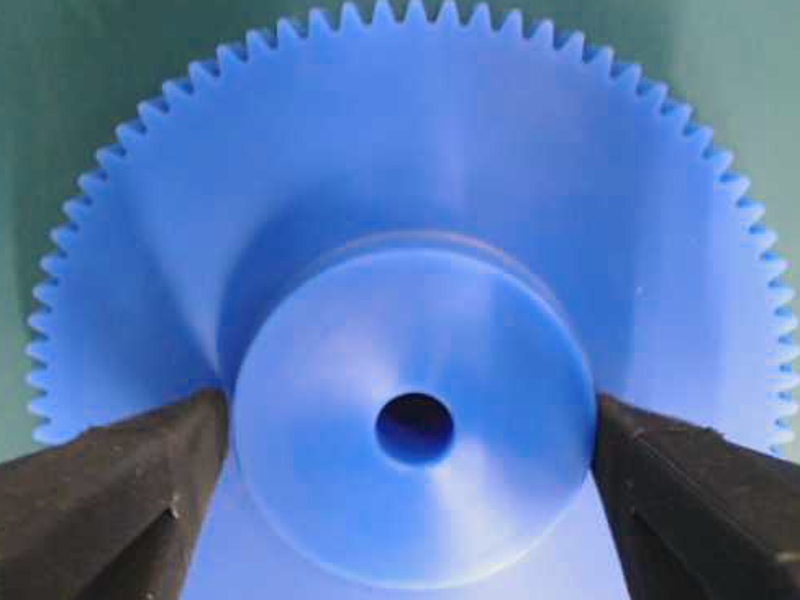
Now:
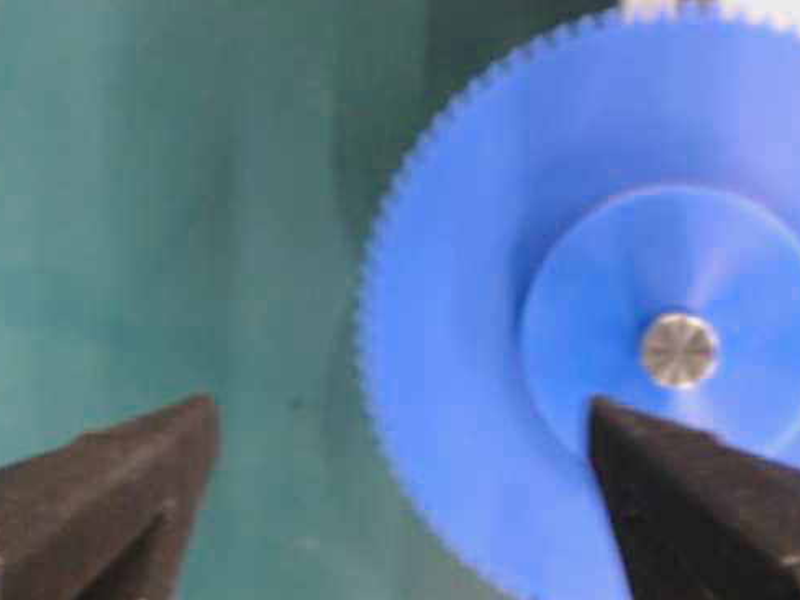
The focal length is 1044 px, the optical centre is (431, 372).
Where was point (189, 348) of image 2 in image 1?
out of view
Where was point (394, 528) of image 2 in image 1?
out of view
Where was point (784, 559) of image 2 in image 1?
on the gripper
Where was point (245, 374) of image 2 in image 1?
out of view
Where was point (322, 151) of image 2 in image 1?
out of view
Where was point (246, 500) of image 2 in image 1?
out of view
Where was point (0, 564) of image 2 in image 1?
on the gripper
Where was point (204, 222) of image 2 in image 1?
out of view
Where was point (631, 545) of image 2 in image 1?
on the gripper
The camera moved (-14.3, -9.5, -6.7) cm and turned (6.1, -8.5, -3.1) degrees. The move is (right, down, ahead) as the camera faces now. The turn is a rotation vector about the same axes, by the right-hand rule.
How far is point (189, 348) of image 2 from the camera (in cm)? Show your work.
Same point in image 1: out of view, so can't triangulate
Depth ~ 22.0 cm
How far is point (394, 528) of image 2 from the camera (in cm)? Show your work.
Same point in image 1: out of view, so can't triangulate
Depth ~ 22.7 cm
